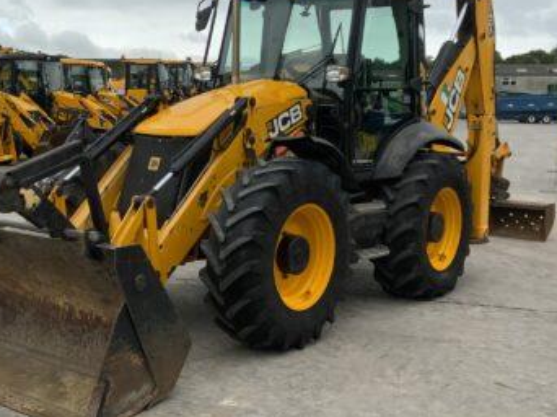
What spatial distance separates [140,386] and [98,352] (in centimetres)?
38

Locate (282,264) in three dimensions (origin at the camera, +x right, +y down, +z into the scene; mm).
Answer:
(22, 328, 4691)

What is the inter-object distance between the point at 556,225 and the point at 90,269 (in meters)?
7.63

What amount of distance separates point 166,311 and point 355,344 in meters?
1.56

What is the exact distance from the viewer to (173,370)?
3.93 meters

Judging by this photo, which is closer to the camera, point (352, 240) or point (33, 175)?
point (33, 175)

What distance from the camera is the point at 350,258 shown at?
5083mm

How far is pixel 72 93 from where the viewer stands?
1924 cm

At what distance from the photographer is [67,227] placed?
386 centimetres

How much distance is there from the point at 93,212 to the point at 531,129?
121ft

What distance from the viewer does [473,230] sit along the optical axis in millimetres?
7197

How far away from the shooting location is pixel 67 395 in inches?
152

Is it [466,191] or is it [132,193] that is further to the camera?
[466,191]

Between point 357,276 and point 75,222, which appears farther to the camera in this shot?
point 357,276

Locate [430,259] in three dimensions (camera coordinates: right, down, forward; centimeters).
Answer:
(116, 39, 617)

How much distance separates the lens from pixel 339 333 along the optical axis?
5.21 m

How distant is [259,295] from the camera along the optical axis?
171 inches

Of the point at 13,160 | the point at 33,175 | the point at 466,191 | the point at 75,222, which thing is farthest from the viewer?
the point at 13,160

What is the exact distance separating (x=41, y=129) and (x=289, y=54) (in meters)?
10.4

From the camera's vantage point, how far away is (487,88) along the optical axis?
25.0ft

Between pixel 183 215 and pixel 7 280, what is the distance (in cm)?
106

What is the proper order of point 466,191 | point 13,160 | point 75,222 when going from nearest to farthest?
1. point 75,222
2. point 466,191
3. point 13,160

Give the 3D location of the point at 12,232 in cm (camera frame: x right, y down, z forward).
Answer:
(-139, 12, 410)
